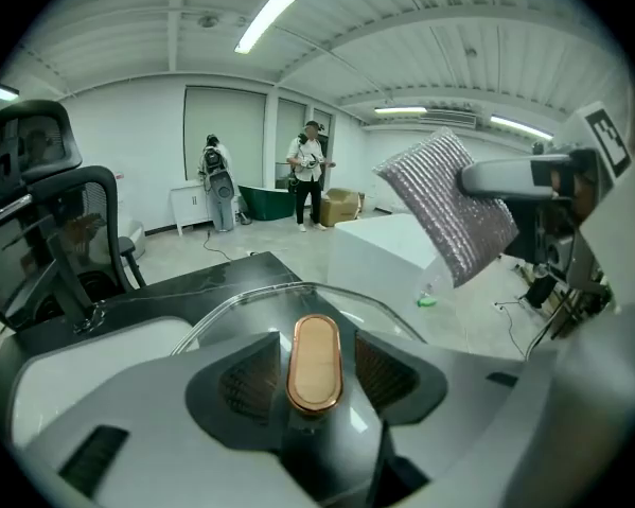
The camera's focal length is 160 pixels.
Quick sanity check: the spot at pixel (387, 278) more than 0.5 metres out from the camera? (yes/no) yes
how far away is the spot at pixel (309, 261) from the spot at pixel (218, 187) Just about 1.57 metres.
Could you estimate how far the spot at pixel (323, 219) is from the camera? Roughly 2.84 metres.
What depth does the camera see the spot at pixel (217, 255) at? About 1.71 metres.
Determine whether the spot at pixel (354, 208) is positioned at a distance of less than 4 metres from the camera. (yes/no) yes
